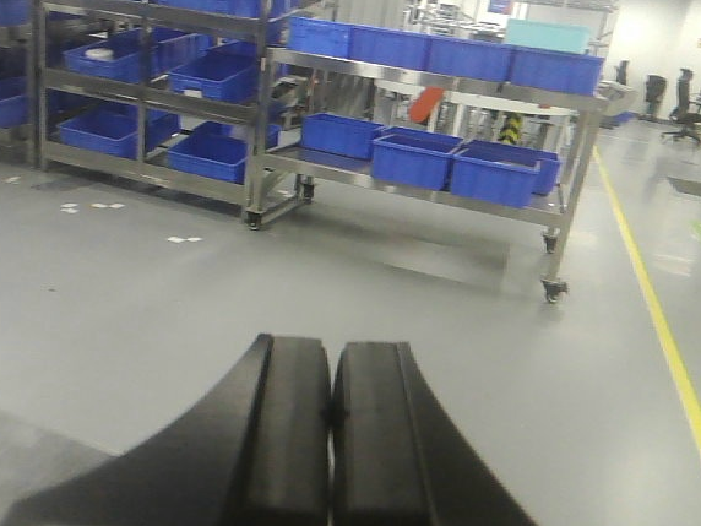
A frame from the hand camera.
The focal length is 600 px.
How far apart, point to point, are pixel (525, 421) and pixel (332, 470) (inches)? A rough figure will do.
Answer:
Around 74 inches, point to point.
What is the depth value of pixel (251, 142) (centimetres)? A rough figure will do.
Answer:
The camera is 287 centimetres from pixel (251, 142).
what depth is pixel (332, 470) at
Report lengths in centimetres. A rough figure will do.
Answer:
I'd say 9 centimetres.
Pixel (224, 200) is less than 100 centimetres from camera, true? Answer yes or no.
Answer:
No.
